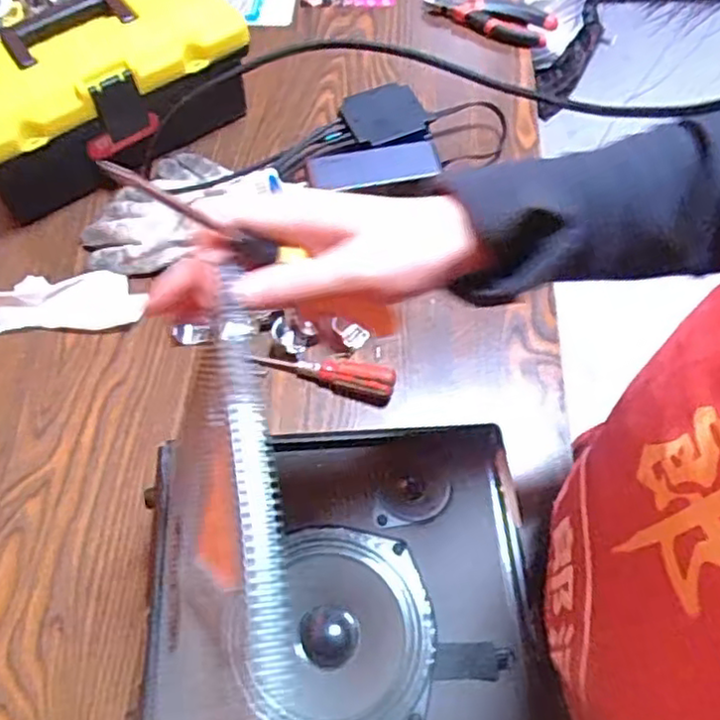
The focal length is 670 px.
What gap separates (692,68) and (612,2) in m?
0.388

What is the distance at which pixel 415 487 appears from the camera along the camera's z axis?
0.452 meters

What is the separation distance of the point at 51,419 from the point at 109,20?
380 mm

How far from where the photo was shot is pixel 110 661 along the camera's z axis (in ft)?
1.529

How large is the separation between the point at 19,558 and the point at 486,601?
1.144 ft

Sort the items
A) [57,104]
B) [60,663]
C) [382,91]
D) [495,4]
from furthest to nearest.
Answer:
[495,4] → [382,91] → [57,104] → [60,663]

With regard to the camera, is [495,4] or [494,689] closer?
[494,689]

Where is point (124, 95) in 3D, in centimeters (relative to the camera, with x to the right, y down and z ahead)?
(-22.0, -24.6, 62.1)

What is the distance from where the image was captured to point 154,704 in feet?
1.193

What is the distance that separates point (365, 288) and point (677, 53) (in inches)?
79.62

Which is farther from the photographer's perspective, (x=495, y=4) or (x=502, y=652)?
(x=495, y=4)

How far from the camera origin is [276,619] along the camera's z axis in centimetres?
40.9

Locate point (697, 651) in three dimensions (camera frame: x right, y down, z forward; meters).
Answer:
(0.112, 0.097, 0.230)

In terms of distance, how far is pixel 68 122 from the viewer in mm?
595

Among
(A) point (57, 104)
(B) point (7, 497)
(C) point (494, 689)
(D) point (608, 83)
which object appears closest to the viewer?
(C) point (494, 689)

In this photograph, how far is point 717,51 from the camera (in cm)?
197.9

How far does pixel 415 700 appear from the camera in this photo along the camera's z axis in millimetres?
386

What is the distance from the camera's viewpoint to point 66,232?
647 millimetres

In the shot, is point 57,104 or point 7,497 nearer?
point 7,497

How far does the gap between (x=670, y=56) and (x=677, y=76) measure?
81 mm

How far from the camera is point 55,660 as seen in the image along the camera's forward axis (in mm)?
465

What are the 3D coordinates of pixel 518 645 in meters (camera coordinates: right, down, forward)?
(0.093, 0.168, 0.401)

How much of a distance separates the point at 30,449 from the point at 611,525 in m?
0.455
